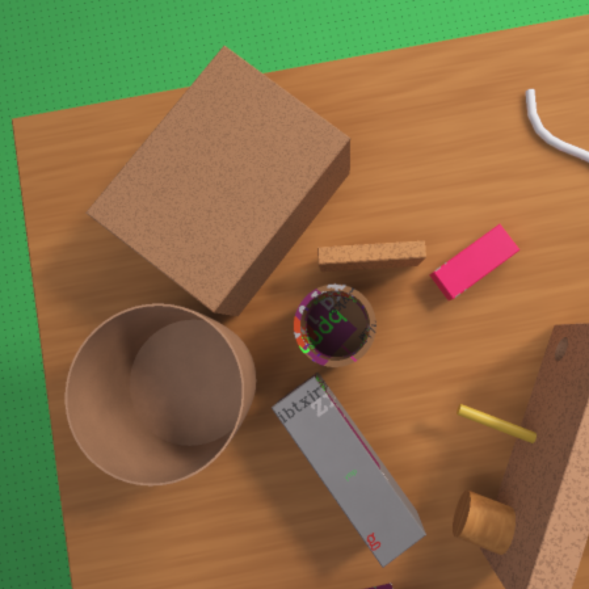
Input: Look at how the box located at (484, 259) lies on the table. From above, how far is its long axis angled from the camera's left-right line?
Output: 35°.
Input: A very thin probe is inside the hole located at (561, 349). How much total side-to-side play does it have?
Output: 17 mm.
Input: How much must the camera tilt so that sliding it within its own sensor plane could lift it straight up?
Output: 83°.
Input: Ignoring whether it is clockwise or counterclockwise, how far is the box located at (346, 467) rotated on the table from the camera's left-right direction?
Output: 55°.
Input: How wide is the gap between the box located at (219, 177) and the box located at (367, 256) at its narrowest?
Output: 21 mm.
